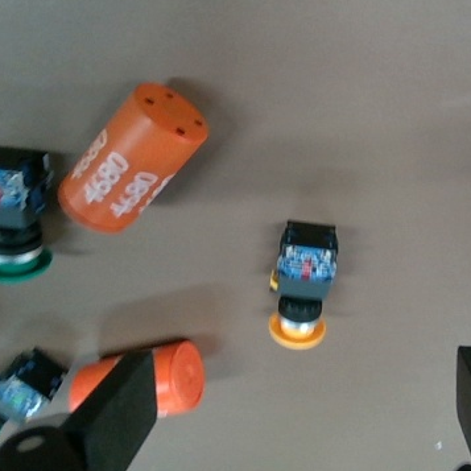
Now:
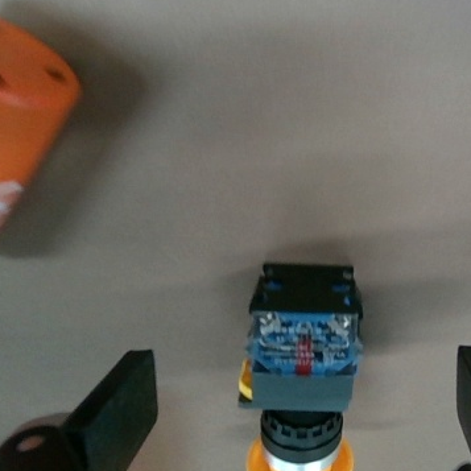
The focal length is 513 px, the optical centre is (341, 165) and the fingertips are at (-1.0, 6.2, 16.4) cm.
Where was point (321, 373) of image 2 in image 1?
[314, 280]
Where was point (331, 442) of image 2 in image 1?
[315, 315]
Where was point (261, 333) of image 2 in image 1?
[286, 255]
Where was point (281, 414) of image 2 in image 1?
[291, 298]
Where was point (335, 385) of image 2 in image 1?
[321, 288]
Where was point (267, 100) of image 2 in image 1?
[300, 138]
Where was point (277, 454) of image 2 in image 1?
[286, 316]
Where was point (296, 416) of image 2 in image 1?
[298, 298]
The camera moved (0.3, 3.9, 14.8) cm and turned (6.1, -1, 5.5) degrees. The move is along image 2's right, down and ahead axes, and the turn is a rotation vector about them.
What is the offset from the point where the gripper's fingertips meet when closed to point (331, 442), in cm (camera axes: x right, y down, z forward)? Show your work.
In image 1: (315, 315)
Lens distortion: small
With the camera's turn undone = (315, 315) rotated by (-6.1, 1, -5.5) degrees = (341, 378)
Shift in y = 378 - 442 = -64 px
Pixels from centre = 378 - 165 = 213 px
Depth = (focal length * move down - pixels from centre * move ahead) / shift = (513 * 3.9 - 213 * 14.8) / (-64) = (2000.7 - 3152.4) / (-64) = -1151.7 / (-64) = 18.0 cm
Right of the camera = (x - centre x) * depth / focal length = (331 - 341) * 18.0 / 513 = -0.4 cm
Down from the camera = (y - centre y) * depth / focal length = (442 - 165) * 18.0 / 513 = 9.7 cm
Offset = (right, down, depth) - fingertips = (-0.4, 9.7, 18.0) - (-1.0, 6.2, 16.4) = (0.6, 3.5, 1.6) cm
Between the fingers? no
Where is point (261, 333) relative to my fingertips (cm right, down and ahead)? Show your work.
In image 1: (286, 255)
Lens distortion: small
With the camera's turn undone = (286, 255) rotated by (-6.1, 1, -5.5) degrees = (306, 317)
Shift in x = 306 - 261 = 45 px
Pixels from centre = 306 - 341 = -35 px
Depth = (focal length * move right - pixels from centre * move ahead) / shift = (513 * 0.3 - (-35) * 14.8) / 45 = (153.9 - (-518)) / 45 = 671.9 / 45 = 14.9 cm
Right of the camera = (x - centre x) * depth / focal length = (261 - 341) * 14.9 / 513 = -2.3 cm
Down from the camera = (y - centre y) * depth / focal length = (333 - 165) * 14.9 / 513 = 4.9 cm
Offset = (right, down, depth) - fingertips = (-2.3, 4.9, 14.9) - (-1.0, 6.2, 16.4) = (-1.3, -1.3, -1.5) cm
Between the fingers? maybe
